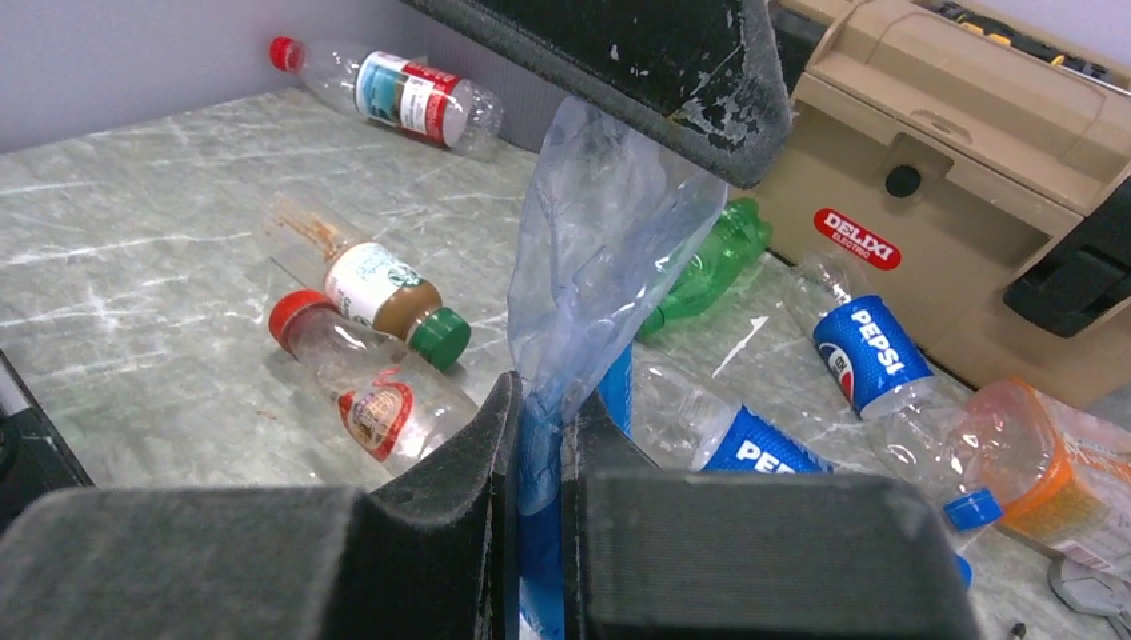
- Should the red-white bottle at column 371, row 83 go down or up in the frame in order to reach the blue cap at column 971, row 510?
- down
- Considering only width, is the red-white bottle too wide to pass between fingers opened to 5 centimetres?
- yes
- If the robot picked up the red-white bottle, would it need to carry it left or right to reach the blue cap at column 971, row 510?
- right
- Is the red-white bottle on the right-hand or left-hand side of the tan toolbox at column 952, row 170 in this picture?
- left
- If the tan toolbox at column 952, row 170 were slid to the blue cap at column 971, row 510, which way would it move in the image, down or up?
- down
